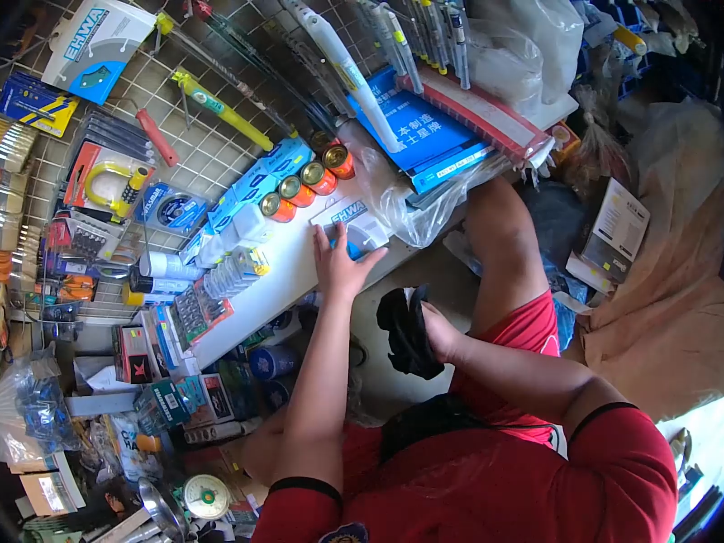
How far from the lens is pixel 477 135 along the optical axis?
43.6cm

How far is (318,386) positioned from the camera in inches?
15.91

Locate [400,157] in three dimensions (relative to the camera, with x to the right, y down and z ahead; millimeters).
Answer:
(70, -207, 476)

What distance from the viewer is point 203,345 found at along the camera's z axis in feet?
2.294

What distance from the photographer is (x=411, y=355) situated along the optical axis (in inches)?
17.91

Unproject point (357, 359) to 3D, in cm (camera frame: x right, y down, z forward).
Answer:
(-1.2, 27.7, 85.7)

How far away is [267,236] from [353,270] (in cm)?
24.0

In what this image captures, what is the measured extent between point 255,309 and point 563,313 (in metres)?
0.741

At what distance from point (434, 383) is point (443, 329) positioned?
0.459 meters

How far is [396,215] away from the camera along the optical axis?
0.498 metres

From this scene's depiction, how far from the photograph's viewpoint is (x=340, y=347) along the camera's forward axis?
456mm

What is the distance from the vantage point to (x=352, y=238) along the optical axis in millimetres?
565

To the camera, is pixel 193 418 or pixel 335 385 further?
pixel 193 418

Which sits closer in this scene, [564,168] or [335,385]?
[335,385]

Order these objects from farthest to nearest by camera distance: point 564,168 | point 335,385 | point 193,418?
point 193,418, point 564,168, point 335,385

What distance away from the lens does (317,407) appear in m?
0.381

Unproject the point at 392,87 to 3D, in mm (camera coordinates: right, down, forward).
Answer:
(68, -405, 514)

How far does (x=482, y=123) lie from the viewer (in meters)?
0.417

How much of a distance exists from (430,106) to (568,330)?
21.95 inches

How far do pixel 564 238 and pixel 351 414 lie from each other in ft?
2.573

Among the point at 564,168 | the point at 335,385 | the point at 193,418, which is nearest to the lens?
the point at 335,385

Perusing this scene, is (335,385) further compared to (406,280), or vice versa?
(406,280)

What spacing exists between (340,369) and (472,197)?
0.472m
